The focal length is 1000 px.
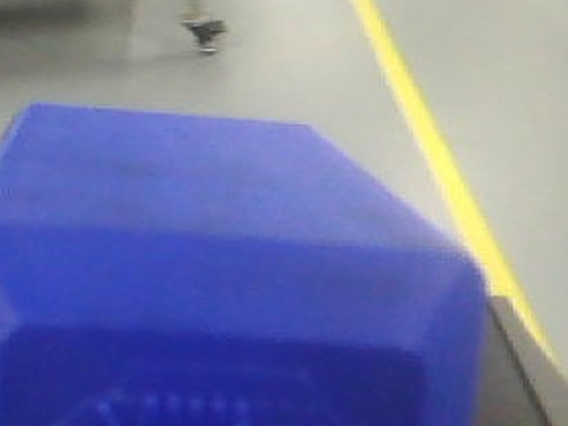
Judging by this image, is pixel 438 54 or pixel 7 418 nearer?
pixel 7 418

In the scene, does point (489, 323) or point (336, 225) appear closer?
point (336, 225)

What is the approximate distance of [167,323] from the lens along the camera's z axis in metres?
0.075

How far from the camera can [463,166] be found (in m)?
2.121

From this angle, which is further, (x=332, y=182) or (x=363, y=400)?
(x=332, y=182)

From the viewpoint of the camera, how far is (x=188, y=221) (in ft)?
0.285

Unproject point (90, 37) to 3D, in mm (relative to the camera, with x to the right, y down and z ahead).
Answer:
(-530, -482, 2697)

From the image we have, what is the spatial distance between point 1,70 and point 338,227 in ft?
8.519

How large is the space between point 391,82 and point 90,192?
2.400 m

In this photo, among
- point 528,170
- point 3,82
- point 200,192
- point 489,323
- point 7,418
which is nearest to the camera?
point 7,418

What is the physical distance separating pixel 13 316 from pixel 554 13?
2864 mm

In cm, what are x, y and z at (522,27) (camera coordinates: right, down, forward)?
(61.7, -48.8, 270.7)

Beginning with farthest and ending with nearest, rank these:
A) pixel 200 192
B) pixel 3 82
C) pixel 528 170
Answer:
pixel 3 82, pixel 528 170, pixel 200 192

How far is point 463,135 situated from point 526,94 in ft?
0.829

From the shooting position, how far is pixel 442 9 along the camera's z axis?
2823 millimetres

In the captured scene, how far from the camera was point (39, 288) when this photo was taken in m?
0.075

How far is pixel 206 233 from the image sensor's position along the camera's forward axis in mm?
84

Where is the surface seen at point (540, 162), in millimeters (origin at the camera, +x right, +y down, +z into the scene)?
(517, -107, 2138)

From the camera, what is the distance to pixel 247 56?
2.584 m

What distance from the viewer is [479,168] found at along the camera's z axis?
2122mm

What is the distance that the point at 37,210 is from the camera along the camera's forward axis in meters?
0.085
